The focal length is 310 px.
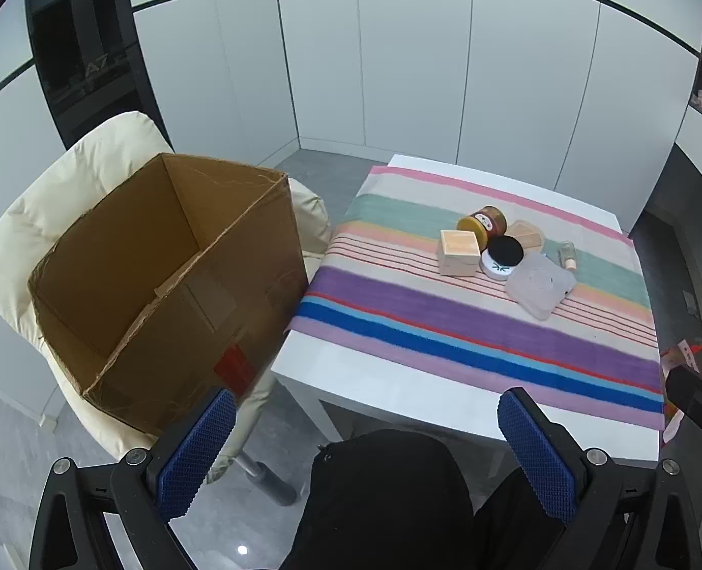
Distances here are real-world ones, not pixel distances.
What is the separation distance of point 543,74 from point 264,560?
5.762 feet

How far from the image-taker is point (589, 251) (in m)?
0.448

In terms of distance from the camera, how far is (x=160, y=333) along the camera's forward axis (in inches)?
8.70

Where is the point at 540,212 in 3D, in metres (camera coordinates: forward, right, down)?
(0.519, 0.368, -0.148)

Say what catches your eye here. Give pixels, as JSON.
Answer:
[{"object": "cream padded chair", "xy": [63, 196]}]

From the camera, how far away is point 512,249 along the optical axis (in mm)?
420

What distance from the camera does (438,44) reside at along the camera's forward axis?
3.050 feet

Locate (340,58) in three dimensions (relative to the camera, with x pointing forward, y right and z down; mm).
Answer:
(1161, -62, -1047)

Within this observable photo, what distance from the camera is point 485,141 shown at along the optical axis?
1.157 m

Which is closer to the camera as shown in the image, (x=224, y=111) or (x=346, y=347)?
(x=346, y=347)

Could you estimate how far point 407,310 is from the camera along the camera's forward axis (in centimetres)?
39.9

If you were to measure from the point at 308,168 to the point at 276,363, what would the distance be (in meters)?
1.372

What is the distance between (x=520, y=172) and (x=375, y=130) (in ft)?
2.325

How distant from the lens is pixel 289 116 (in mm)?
1504

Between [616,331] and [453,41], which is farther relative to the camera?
[453,41]

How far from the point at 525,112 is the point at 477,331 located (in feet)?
3.579

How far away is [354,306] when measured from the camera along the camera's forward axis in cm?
40.9

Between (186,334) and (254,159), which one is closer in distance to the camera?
(186,334)
